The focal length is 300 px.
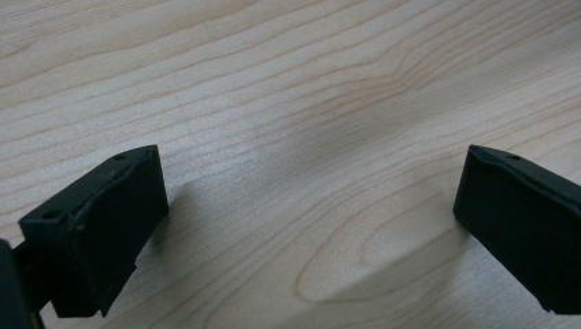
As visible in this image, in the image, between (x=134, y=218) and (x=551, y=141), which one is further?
(x=551, y=141)

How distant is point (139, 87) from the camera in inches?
5.13

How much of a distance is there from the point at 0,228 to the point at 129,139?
0.053 m

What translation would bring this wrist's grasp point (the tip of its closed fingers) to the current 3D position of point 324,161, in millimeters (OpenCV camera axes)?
(4, -3, 9)

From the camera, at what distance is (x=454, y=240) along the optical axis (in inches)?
4.36

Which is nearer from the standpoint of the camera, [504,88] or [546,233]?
[546,233]

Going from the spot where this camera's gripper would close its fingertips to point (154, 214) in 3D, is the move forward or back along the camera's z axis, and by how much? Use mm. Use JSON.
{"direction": "back", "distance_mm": 27}

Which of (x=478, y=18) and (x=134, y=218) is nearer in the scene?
(x=134, y=218)

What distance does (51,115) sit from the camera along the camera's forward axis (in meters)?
0.124

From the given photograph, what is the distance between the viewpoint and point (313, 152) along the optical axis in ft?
0.400

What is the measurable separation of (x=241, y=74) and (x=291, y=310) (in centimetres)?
9.9

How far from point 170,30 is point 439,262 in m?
0.154

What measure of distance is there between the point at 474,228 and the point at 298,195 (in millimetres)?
59

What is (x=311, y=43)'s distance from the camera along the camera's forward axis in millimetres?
141

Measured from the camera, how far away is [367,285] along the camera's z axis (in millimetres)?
105

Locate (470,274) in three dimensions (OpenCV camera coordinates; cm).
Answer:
(6.5, 4.0, 10.7)

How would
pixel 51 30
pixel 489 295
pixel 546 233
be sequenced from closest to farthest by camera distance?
pixel 546 233
pixel 489 295
pixel 51 30

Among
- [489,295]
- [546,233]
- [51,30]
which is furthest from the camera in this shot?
[51,30]

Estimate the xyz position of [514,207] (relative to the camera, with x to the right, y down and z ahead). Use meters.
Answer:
(0.054, 0.010, 0.071)

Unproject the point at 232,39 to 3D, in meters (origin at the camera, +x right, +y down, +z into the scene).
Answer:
(-0.028, -0.060, 0.141)

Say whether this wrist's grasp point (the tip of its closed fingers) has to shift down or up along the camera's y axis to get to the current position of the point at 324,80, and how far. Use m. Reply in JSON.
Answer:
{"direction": "up", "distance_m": 0.040}

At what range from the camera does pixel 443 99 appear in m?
0.132

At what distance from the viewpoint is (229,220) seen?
0.111 metres

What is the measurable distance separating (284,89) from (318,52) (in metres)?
0.026

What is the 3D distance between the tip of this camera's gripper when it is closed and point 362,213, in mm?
24

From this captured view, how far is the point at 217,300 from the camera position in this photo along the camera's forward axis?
10.2cm
